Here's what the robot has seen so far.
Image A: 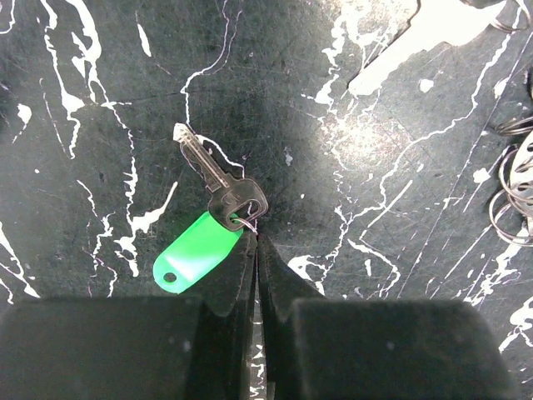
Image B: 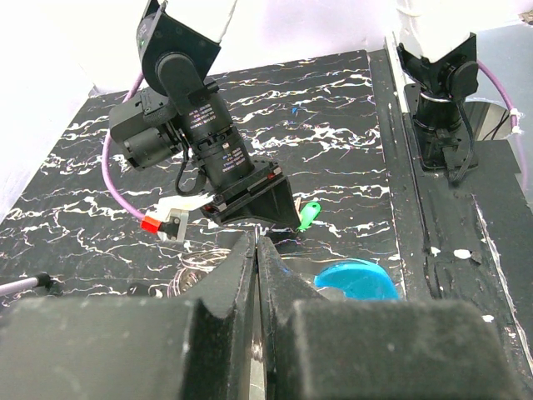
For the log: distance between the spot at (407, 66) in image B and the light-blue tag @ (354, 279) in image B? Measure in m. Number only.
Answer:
0.385
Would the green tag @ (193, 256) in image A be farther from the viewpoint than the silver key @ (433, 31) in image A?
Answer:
Yes.
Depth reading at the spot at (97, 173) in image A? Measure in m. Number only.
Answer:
0.143
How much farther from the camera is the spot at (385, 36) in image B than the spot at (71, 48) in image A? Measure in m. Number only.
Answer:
0.569
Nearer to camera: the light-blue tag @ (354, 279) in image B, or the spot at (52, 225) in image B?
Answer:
light-blue tag @ (354, 279) in image B
